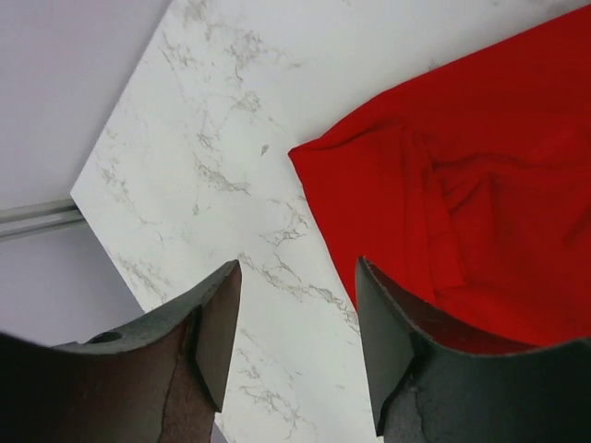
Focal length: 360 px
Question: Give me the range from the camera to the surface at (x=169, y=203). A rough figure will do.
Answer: 403 mm.

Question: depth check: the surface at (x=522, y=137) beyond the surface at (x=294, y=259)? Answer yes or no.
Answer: No.

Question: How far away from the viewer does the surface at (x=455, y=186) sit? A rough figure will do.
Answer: 246 mm.

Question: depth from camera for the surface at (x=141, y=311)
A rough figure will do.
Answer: 525 mm.

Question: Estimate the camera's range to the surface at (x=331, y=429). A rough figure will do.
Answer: 360 mm.

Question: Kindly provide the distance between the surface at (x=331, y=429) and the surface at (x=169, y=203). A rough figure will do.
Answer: 293 mm.

